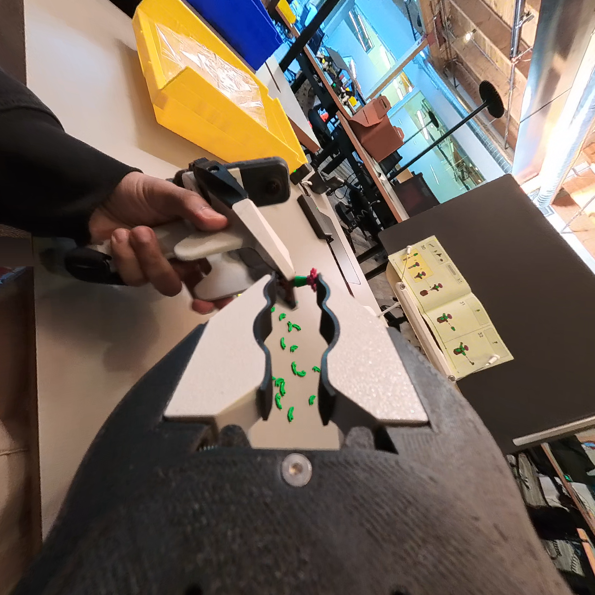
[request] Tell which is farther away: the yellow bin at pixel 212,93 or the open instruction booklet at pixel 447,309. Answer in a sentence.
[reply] I think the open instruction booklet.
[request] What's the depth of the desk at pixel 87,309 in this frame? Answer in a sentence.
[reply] It's about 212mm away.
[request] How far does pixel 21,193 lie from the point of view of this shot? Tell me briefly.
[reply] About 173mm from the camera.
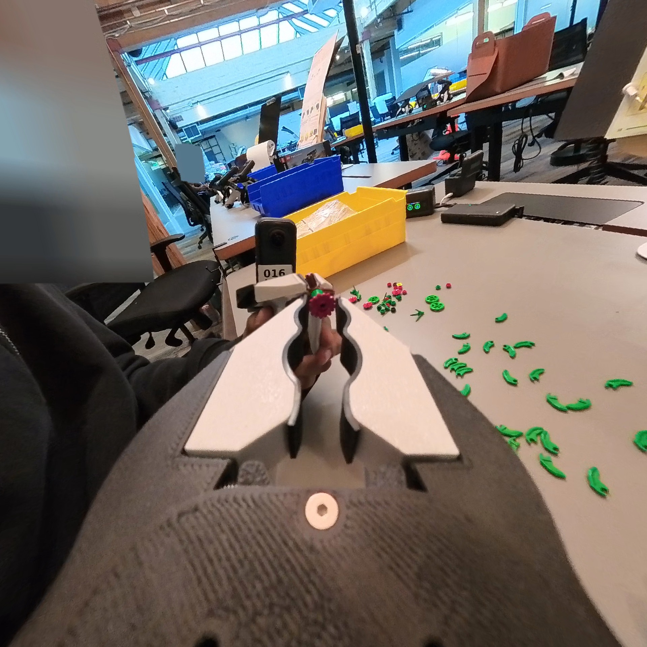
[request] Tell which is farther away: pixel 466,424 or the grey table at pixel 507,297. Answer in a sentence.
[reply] I think the grey table at pixel 507,297.
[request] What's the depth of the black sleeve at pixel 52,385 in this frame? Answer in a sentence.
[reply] It's about 210mm away.
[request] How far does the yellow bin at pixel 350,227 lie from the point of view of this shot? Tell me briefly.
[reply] About 525mm from the camera.
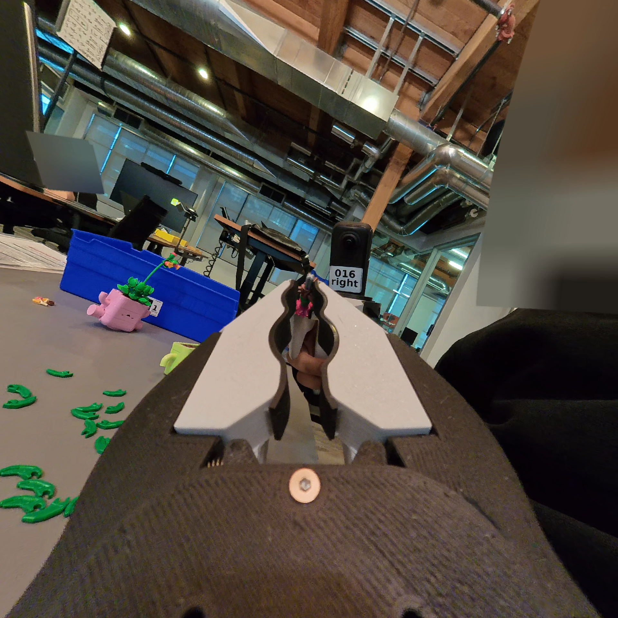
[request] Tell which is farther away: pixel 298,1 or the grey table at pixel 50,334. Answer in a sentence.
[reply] I think pixel 298,1.
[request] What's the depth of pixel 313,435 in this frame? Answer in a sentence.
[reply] It's about 356mm away.
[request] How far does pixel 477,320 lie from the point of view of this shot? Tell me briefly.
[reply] About 2968mm from the camera.
